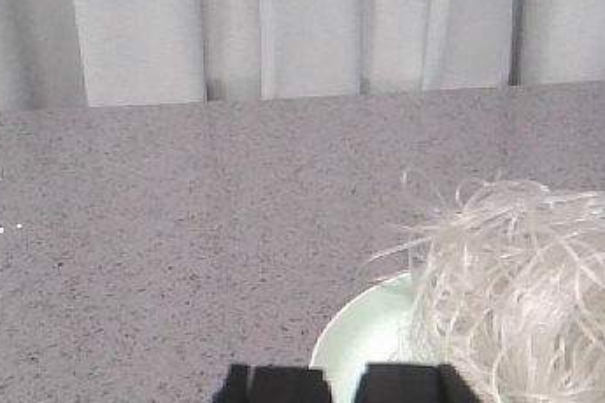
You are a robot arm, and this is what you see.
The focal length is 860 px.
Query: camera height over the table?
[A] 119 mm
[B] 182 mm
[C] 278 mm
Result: C
